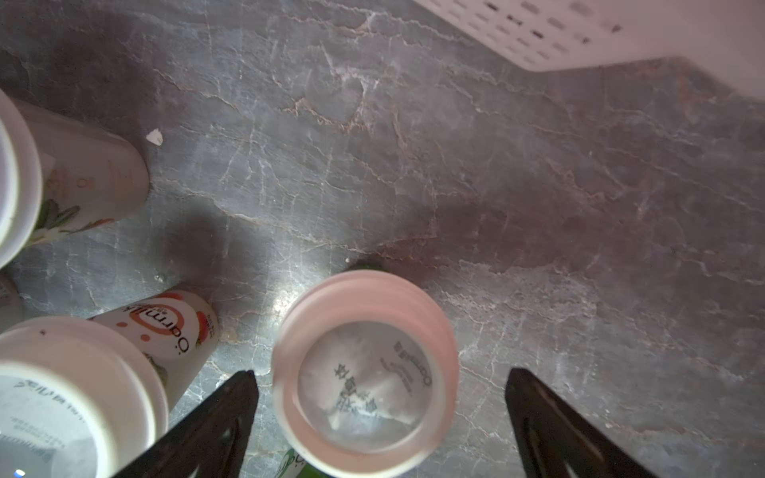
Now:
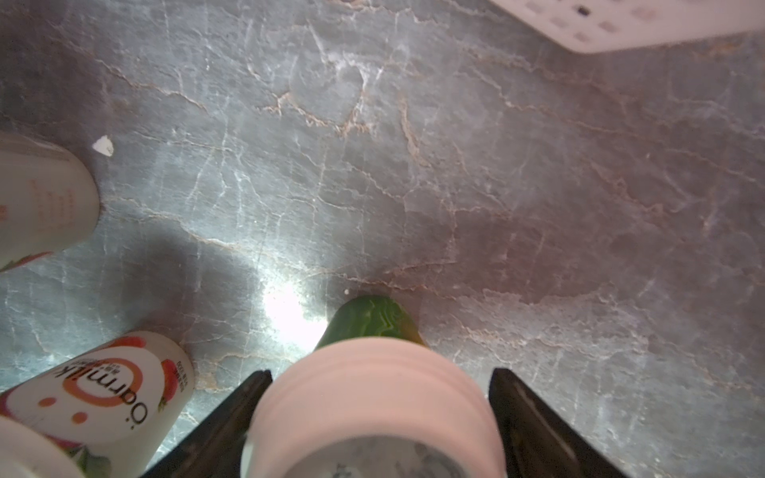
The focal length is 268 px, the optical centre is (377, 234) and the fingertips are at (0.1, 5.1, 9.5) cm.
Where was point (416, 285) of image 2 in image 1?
[404, 255]
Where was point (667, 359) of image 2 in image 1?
[612, 322]
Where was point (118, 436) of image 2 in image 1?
[171, 356]
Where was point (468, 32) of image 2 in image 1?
[446, 53]
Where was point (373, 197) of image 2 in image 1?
[370, 182]
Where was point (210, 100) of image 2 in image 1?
[241, 102]
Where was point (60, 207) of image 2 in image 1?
[124, 183]
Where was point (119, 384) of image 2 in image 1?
[168, 321]
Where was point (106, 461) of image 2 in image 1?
[164, 371]
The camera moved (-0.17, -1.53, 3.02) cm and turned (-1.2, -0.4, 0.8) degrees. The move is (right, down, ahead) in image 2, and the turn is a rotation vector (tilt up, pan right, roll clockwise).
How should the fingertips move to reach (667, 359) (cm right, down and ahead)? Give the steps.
In image 1: (612, 322)
Lens distortion: small
With the camera's turn undone = (612, 322) rotated by (1.2, 0.4, -0.8) degrees = (615, 313)
Parallax in x = 615 - 667 = -52 px
Pixels from centre = 615 - 377 = 238 px
Depth = (focal length * move right - pixels from centre * move ahead) / parallax = (268 * (-0.17) - 238 * 3.02) / (-52) = (-45.56 - 718.76) / (-52) = -764.32 / (-52) = 14.7 cm
Right of the camera: about 15.9 cm
Down from the camera: about 6.4 cm
From the fingertips = (right, down, depth) - fingertips = (15.9, 6.4, 14.7) - (0.1, 5.1, 9.5) = (15.8, 1.3, 5.2) cm
Between the fingers? no
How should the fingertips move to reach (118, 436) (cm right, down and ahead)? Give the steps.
In image 1: (171, 356)
Lens distortion: small
With the camera's turn undone = (171, 356) rotated by (1.2, 0.4, -0.8) degrees = (178, 351)
Parallax in y = 351 - 436 = -85 px
Pixels from centre = 351 - 234 = 117 px
Depth = (focal length * move down - pixels from centre * move ahead) / parallax = (268 * (-1.53) - 117 * 3.02) / (-85) = (-410.04 - 353.34) / (-85) = -763.38 / (-85) = 9.0 cm
Right of the camera: about -8.7 cm
Down from the camera: about 6.3 cm
From the fingertips = (right, down, depth) - fingertips = (-8.7, 6.3, 9.0) - (0.1, 5.1, 9.5) = (-8.8, 1.2, -0.5) cm
Between the fingers? no
